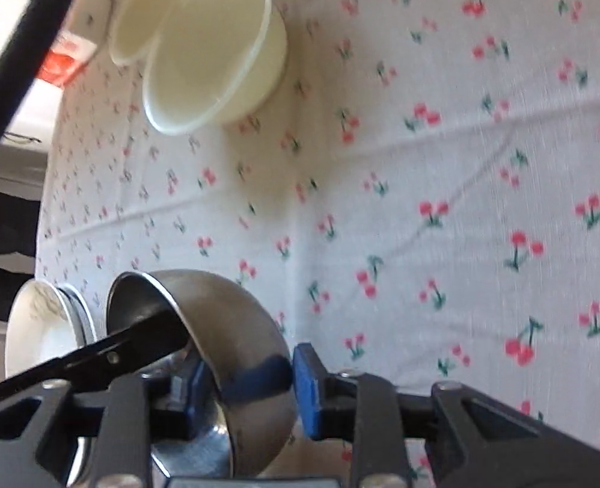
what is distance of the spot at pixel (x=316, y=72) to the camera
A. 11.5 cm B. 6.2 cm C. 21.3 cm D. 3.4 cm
C
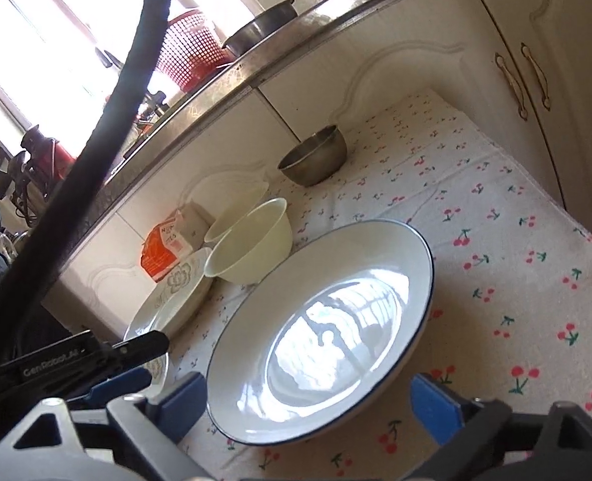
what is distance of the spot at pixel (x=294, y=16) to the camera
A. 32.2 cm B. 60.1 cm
B
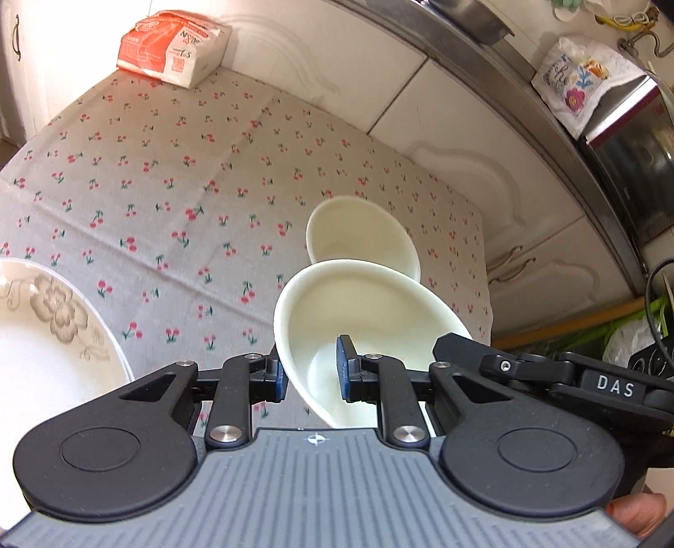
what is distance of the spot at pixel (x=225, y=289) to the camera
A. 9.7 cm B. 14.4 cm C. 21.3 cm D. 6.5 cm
C
